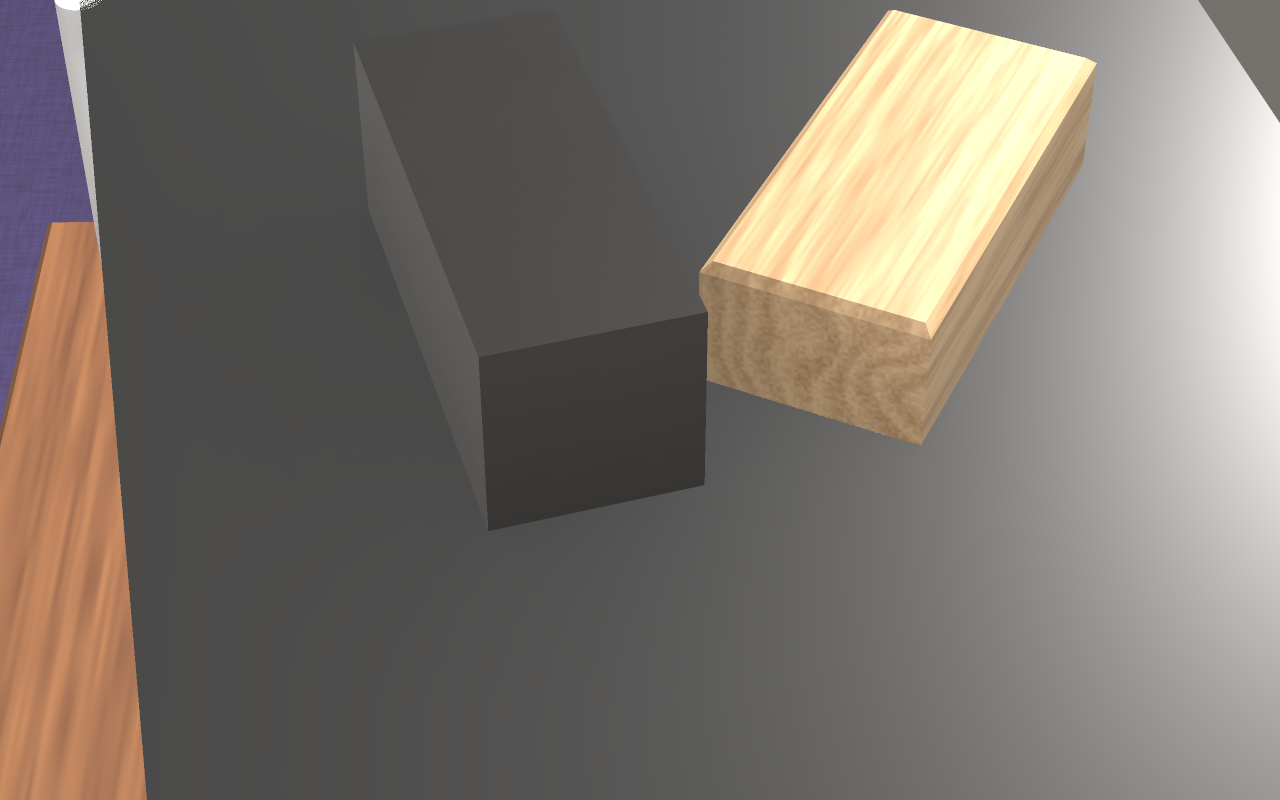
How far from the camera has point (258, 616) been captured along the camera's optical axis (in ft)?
1.139

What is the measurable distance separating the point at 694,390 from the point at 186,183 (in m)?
0.109

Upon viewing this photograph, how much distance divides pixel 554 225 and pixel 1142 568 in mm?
93

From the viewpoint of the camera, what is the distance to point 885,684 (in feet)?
1.109

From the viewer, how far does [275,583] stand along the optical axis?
0.352 metres

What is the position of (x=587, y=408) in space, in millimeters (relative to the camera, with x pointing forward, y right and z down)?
(350, -7, 1)

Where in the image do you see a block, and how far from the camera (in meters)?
[896,225], 0.373 meters

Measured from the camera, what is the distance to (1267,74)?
0.562m

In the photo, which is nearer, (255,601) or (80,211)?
(255,601)

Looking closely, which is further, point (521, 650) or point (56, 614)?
point (56, 614)

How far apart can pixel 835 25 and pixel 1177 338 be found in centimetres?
9.6

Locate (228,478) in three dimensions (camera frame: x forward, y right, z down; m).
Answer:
(0.367, -0.058, 0.011)

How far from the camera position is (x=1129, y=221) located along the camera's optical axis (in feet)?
1.348

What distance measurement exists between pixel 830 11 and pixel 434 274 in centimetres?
12.4

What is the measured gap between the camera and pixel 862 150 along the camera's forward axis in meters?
0.387

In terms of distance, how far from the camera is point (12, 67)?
2.132 meters

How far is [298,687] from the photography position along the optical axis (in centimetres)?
33.8

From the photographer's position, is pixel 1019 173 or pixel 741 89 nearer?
pixel 1019 173
